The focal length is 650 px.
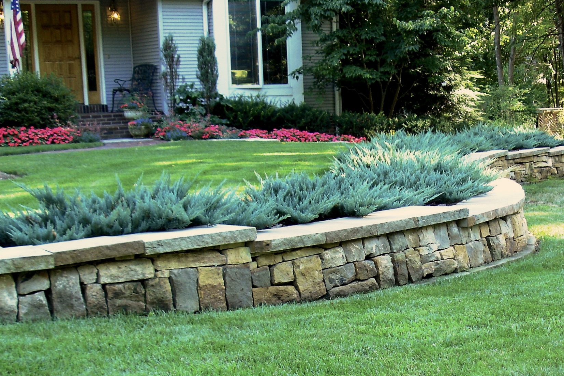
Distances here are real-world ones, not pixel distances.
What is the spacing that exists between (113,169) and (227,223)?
13.1 feet

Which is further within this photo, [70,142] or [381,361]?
[70,142]

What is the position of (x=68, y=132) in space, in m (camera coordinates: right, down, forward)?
(-4.21, -1.10, 12.81)

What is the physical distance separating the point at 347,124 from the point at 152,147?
631 centimetres

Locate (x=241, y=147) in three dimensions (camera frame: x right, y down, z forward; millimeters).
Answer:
(-653, -653, 10607)

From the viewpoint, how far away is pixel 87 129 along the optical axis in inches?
546

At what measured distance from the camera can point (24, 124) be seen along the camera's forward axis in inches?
510

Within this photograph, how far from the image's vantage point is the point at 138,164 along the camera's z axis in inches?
344

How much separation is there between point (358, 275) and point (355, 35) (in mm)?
12232

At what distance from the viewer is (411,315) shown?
3.93 m

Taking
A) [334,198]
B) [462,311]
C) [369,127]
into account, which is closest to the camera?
[462,311]

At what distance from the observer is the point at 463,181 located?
666 cm

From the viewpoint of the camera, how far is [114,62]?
16.3 metres

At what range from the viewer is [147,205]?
437cm

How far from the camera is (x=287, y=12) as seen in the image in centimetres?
1599

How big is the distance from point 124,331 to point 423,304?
1915mm

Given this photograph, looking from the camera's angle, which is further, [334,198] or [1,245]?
[334,198]

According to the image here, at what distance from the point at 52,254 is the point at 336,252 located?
2036 millimetres

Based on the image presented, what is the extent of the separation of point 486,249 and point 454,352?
2.60 meters

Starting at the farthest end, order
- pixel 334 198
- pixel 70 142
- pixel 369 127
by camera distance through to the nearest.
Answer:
pixel 369 127
pixel 70 142
pixel 334 198

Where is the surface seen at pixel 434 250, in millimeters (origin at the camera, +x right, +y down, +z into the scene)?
(1237, 510, 5268)

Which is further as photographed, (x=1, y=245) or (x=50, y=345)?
(x=1, y=245)

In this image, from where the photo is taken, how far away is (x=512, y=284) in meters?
4.68
